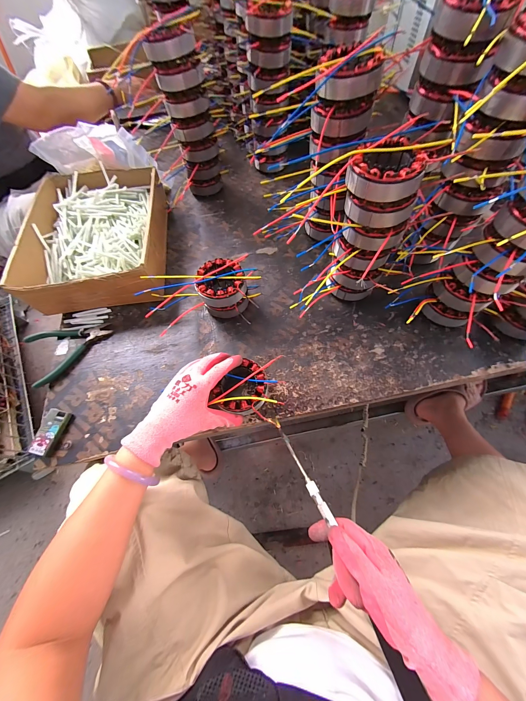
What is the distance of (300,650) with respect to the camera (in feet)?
0.979

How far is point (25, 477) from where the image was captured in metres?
0.886

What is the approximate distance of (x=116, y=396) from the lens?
1.360 feet

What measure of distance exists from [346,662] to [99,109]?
1166 millimetres

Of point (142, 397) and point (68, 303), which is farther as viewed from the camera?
point (68, 303)

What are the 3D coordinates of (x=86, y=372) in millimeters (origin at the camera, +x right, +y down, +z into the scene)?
(-310, 38, 435)

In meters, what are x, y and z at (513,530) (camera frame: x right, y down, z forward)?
(0.388, 0.278, 0.384)

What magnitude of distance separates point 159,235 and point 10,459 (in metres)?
0.885

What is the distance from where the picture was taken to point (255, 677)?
26.8 centimetres

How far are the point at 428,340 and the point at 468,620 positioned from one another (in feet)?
1.270

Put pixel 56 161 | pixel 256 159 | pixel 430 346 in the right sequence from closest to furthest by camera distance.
pixel 430 346 < pixel 56 161 < pixel 256 159

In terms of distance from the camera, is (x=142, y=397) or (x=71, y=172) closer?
(x=142, y=397)

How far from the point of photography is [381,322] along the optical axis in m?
0.452

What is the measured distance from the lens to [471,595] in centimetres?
34.3

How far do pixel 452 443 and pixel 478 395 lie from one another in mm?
209

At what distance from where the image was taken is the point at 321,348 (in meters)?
0.435

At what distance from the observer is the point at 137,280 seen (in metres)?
0.430

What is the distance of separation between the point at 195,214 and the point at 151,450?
21.72 inches

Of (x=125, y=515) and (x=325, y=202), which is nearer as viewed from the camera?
(x=125, y=515)

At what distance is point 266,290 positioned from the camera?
1.628 feet

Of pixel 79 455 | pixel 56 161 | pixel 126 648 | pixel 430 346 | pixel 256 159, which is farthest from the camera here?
pixel 256 159

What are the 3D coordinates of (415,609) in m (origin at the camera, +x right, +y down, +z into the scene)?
(0.142, 0.240, 0.230)

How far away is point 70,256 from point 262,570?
2.202 feet
